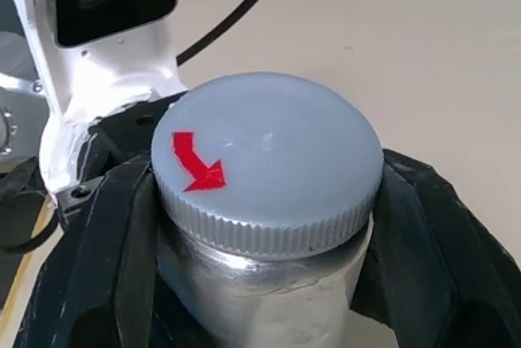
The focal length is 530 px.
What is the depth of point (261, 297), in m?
0.117
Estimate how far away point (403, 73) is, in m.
0.484
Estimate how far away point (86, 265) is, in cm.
8.8
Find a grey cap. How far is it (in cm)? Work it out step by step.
Pixel: (266, 163)
Edges: (153, 165), (382, 165)
Span in the image = 382 - 153 = 229 px
Physical span ≈ 5.0 cm
Depth = focal length · physical span / span in the image = 530 · 5.0 / 229 = 11.6 cm
